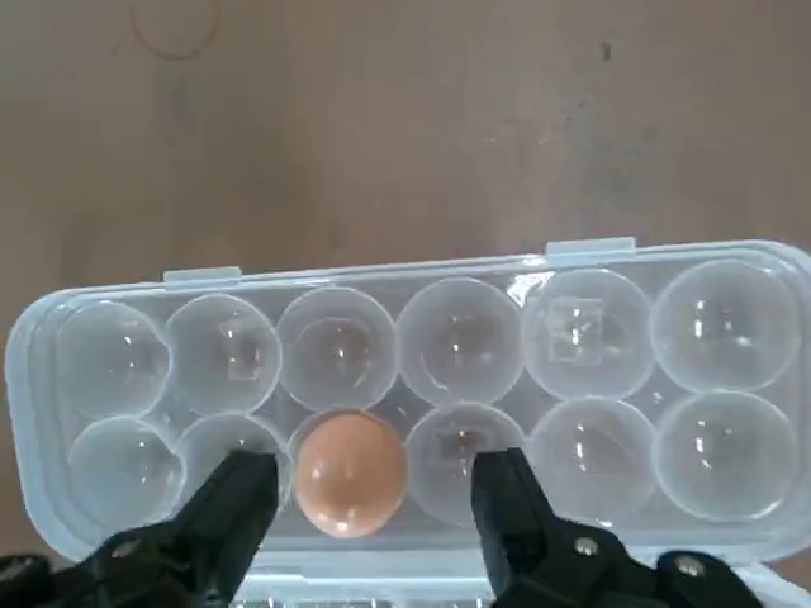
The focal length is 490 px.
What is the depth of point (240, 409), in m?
0.202
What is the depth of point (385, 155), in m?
0.210
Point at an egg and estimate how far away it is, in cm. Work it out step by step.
Position in the image: (350, 462)
Endpoints: (350, 413), (350, 537)
Size in pixels = 537 - 413 = 124 px
Physical size ≈ 4.4 cm
Distance from the camera = focal length · physical size / size in pixels = 490 · 4.4 / 124 = 17.4 cm
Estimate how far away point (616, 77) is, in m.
0.200
